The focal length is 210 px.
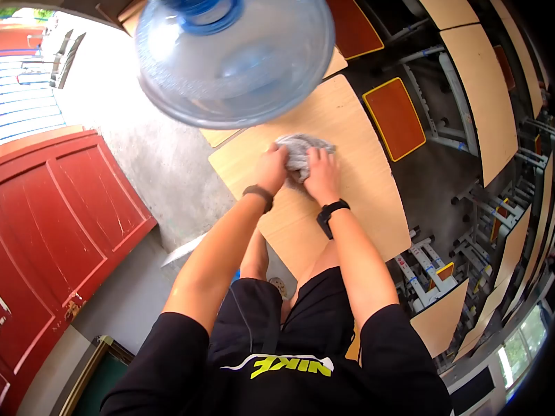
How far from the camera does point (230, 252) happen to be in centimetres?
34.1

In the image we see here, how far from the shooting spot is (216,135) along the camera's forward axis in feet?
1.794

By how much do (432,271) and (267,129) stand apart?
4.565ft

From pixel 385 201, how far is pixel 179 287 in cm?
60.7

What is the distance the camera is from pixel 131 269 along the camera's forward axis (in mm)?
1171

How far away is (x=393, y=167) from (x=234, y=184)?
1250 mm

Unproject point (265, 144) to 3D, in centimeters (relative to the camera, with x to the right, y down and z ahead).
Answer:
(-3.0, -17.2, 55.7)

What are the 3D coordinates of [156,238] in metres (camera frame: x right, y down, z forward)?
(-0.986, 0.252, 1.527)

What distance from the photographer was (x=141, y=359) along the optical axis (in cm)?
15.9

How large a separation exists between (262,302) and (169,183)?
1.147 meters

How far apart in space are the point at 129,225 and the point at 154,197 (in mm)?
309

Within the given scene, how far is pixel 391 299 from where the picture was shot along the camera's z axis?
28.3cm

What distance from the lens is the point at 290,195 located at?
2.067ft

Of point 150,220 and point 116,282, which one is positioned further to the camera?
point 150,220

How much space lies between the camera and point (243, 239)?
37.6 cm

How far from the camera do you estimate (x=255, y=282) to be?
721 mm

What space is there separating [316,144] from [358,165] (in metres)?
0.144

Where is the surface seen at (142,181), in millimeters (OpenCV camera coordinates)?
(-1005, -201, 1359)

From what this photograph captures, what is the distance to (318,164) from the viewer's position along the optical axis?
1.670 feet
